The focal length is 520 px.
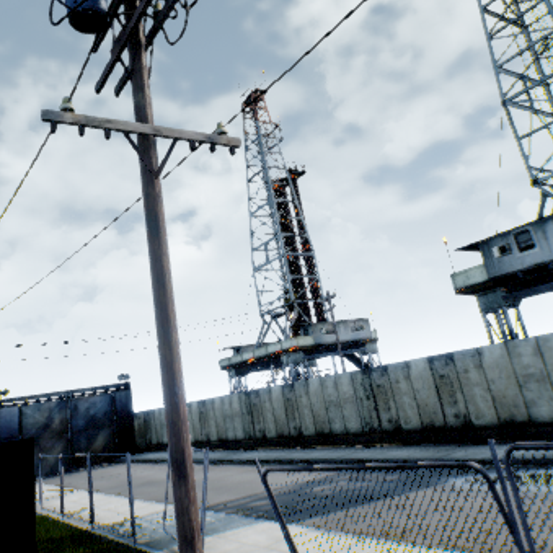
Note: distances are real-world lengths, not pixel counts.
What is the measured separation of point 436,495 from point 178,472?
39.6ft

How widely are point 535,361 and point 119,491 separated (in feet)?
64.7

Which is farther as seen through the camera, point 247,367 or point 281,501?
point 247,367

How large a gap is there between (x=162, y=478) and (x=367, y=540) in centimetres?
1995

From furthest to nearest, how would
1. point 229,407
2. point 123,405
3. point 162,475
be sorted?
1. point 123,405
2. point 229,407
3. point 162,475

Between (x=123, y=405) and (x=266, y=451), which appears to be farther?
(x=123, y=405)

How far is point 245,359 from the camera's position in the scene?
50753 mm

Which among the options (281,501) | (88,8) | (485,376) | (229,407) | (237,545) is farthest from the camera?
(229,407)

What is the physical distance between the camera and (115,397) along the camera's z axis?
47.8m

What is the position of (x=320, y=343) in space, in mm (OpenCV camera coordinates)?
(3594, 5451, 45883)

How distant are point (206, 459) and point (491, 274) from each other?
17368 mm

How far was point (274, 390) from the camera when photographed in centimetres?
3233

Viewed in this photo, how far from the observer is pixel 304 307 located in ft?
185

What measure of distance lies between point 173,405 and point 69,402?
44916mm

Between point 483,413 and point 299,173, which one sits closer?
point 483,413

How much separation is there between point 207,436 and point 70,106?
36.6m

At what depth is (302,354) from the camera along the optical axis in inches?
1820

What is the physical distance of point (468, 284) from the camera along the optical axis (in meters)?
25.5

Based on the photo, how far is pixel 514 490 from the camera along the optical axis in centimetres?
581

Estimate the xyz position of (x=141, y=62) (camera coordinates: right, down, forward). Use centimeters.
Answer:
(-162, -254, 585)

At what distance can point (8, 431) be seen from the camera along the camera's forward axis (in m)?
42.4

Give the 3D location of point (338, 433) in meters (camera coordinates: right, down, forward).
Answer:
(3.04, 7.77, 27.94)

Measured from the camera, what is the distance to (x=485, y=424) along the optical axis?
21.2 metres
